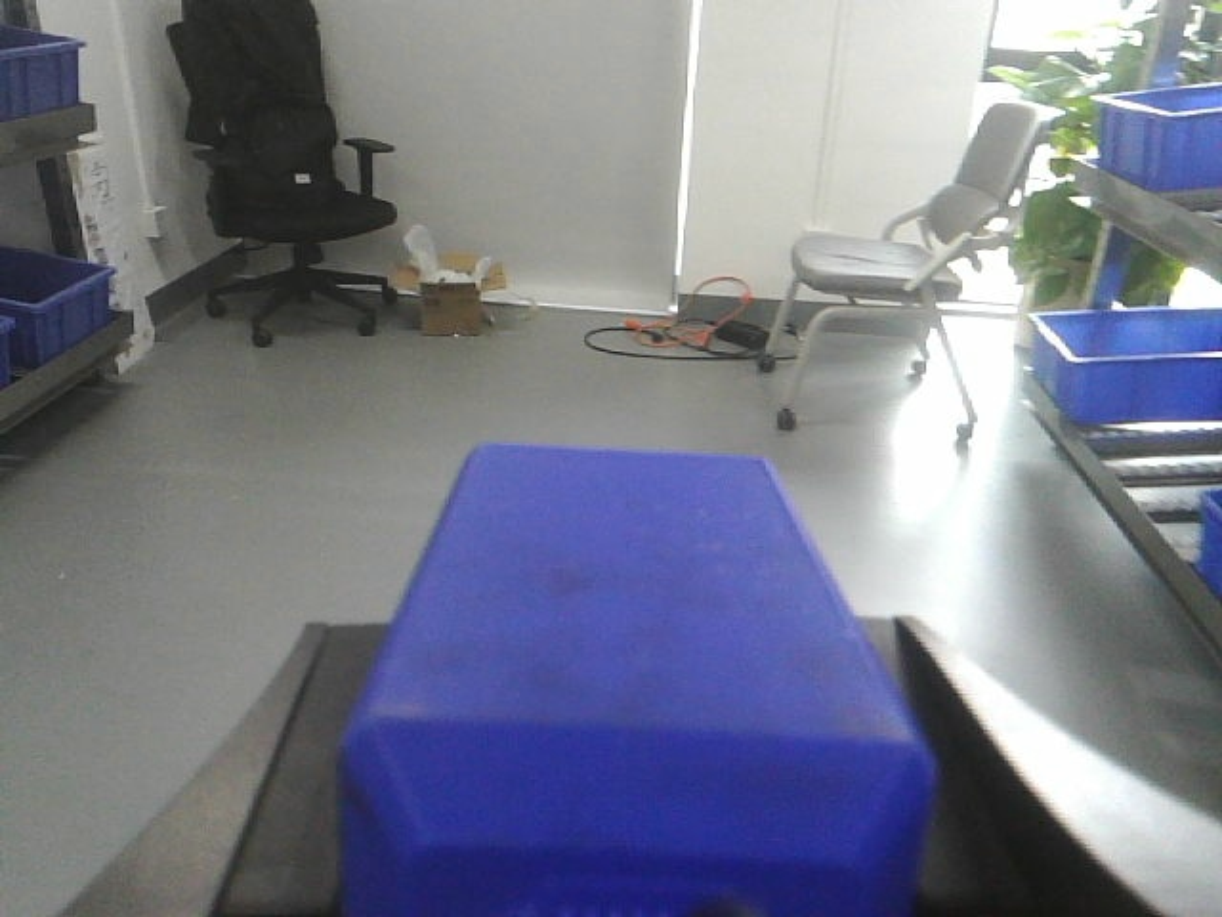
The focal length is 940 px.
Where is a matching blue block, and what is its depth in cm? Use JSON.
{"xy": [621, 633], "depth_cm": 8.3}
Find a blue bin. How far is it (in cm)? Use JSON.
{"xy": [1131, 365], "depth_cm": 187.7}
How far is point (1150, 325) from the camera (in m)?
2.01
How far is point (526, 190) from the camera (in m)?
3.17
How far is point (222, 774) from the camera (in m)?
0.08
